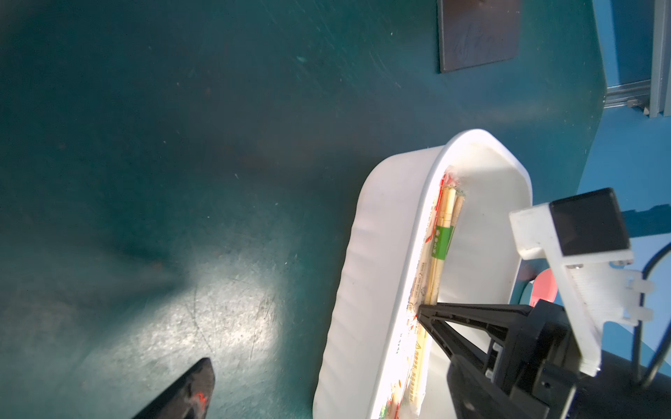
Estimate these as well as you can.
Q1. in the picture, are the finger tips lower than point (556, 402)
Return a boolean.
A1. false

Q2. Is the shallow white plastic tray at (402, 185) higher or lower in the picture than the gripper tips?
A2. higher

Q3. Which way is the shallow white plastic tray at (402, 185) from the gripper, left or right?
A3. right

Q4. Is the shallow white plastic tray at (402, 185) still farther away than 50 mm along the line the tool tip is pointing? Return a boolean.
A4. true

